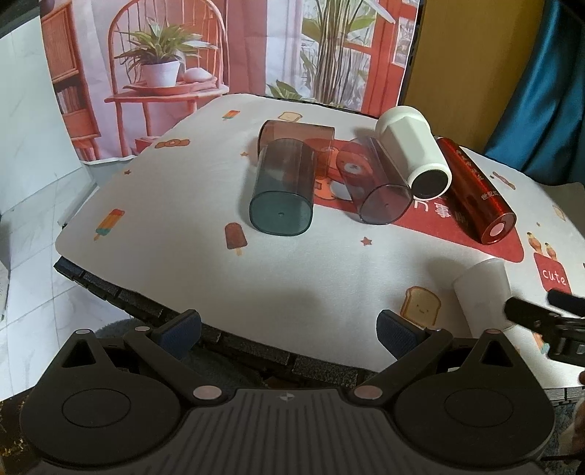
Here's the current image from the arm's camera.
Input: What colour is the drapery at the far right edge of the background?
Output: Dark blue
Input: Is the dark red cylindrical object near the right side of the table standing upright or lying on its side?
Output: Lying on its side
Input: The spot at column 283, row 189 or point column 342, row 77: which one is nearer the camera?
Output: the spot at column 283, row 189
Input: what is distance of the red cylinder at column 476, row 189 to the camera
Output: 30.5 cm
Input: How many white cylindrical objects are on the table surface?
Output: There are two white cylindrical objects on the table surface.
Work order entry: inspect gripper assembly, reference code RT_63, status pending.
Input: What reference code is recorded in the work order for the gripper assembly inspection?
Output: The recorded reference code is RT_63.
